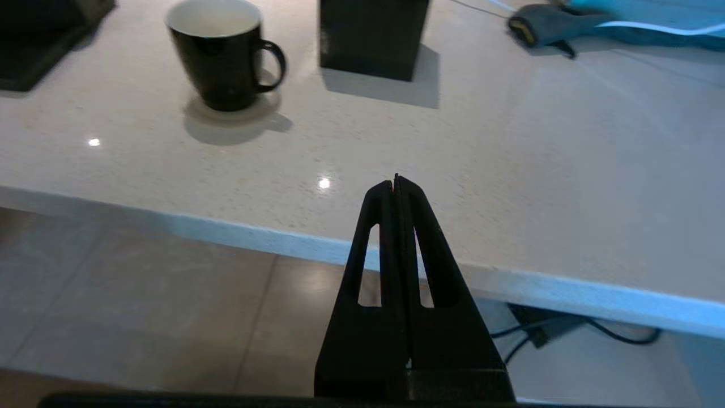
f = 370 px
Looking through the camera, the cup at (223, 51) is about 34.6 centimeters away.
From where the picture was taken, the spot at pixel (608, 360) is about 65.8 centimeters away.
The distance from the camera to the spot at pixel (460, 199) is 35.3 centimeters.
